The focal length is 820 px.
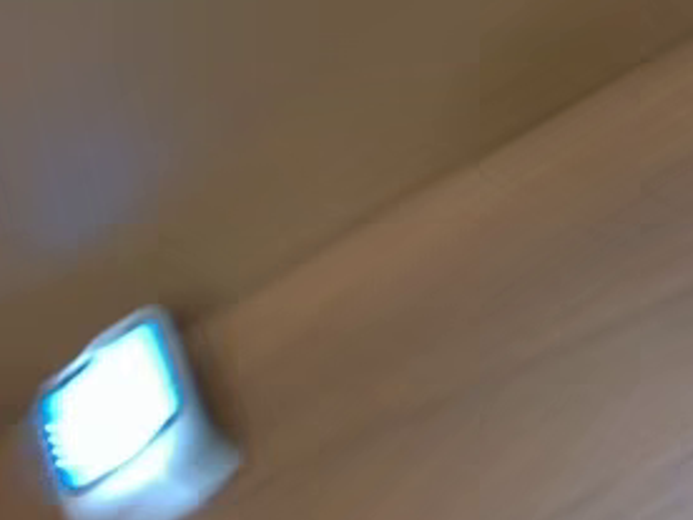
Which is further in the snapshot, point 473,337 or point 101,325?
point 101,325

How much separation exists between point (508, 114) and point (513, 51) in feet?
0.196

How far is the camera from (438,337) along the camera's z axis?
0.577 m

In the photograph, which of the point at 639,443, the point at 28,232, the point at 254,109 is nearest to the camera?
the point at 639,443

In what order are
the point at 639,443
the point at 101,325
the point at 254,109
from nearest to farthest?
the point at 639,443
the point at 254,109
the point at 101,325

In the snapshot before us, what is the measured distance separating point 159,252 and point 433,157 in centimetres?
22.6

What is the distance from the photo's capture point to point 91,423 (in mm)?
604

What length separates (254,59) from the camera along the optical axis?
1.665ft

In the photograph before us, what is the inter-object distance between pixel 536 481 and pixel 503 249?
0.523 feet

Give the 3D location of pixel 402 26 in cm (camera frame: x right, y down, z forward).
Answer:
(3.6, -14.9, 51.1)

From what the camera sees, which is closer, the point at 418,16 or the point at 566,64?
the point at 418,16

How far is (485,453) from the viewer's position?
524 millimetres

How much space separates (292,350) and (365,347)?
65 millimetres

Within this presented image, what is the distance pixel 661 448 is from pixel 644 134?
21.2 cm

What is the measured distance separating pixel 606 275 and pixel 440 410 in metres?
0.139

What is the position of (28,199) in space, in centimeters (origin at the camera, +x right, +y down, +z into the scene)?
(-22.5, -4.3, 56.4)

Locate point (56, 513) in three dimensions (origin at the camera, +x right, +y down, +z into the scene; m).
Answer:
(-0.244, 0.212, 0.692)

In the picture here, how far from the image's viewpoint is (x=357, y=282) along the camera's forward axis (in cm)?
63.5

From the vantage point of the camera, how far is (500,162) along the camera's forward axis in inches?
24.14

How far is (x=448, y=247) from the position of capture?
0.605m

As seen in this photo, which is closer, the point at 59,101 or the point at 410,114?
the point at 59,101

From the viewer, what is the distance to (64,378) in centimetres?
62.2

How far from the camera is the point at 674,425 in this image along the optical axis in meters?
0.473
